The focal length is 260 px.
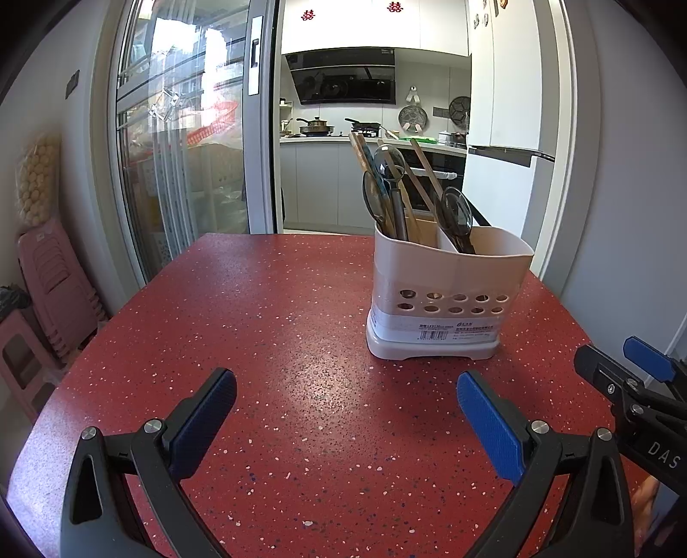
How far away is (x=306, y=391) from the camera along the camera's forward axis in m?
0.235

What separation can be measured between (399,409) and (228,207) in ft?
2.491

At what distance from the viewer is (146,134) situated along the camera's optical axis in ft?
1.773

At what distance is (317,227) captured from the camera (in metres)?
2.122

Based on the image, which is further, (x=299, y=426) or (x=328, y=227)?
(x=328, y=227)

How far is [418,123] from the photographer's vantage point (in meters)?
1.899

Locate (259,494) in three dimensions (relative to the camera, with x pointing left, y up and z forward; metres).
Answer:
(0.065, -0.148, 0.147)

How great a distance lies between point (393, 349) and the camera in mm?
263

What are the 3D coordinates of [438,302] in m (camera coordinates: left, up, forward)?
(-0.082, -0.008, 0.229)

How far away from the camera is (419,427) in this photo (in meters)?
0.203

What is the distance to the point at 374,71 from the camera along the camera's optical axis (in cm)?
167.4

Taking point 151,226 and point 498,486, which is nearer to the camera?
point 498,486

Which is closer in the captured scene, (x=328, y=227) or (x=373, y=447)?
(x=373, y=447)

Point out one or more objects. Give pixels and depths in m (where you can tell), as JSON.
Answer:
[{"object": "red speckled table", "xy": [279, 326], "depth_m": 0.313}, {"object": "glass sliding door", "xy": [185, 142]}, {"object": "beige plastic utensil holder", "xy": [447, 292], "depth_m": 0.222}]

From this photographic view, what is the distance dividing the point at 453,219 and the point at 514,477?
0.773ft

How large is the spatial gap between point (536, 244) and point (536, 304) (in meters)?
0.285

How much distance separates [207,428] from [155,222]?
3.246 feet

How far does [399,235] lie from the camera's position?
23.6cm
